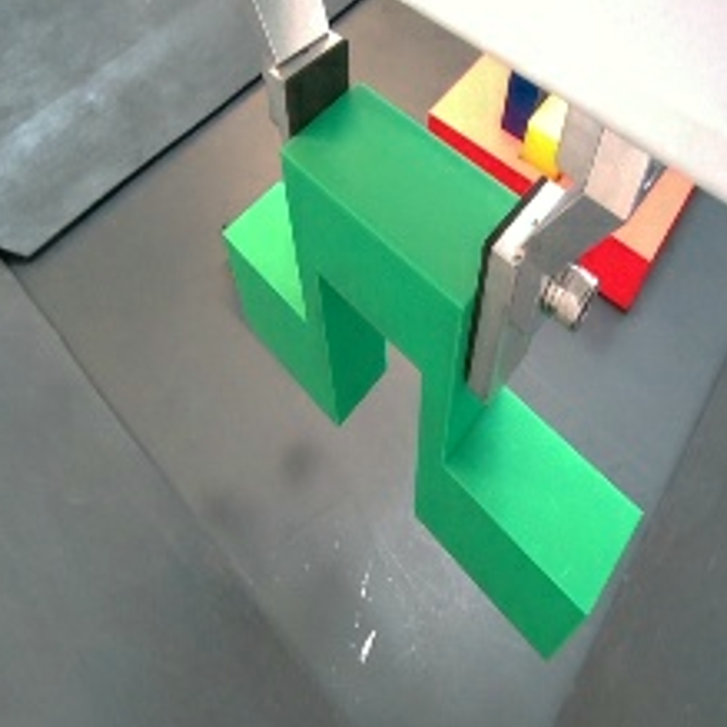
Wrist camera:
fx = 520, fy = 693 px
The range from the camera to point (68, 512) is 331 mm.
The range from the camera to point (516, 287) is 105 mm.
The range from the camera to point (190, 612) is 324 mm.
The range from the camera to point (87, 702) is 254 mm.
